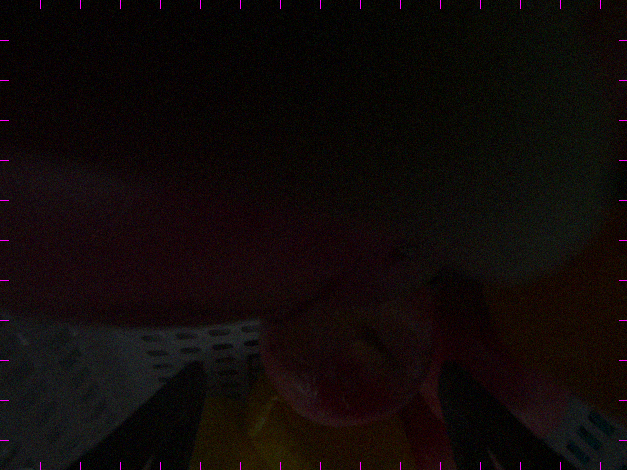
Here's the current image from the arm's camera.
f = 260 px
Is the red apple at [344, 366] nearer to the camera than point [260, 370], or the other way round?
the red apple at [344, 366]
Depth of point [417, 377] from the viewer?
0.079 meters
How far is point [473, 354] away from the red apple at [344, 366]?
0.053 meters
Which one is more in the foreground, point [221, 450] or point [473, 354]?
point [473, 354]
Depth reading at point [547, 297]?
0.063 meters
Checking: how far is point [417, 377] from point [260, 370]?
0.096 meters
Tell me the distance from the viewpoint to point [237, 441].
0.126 meters
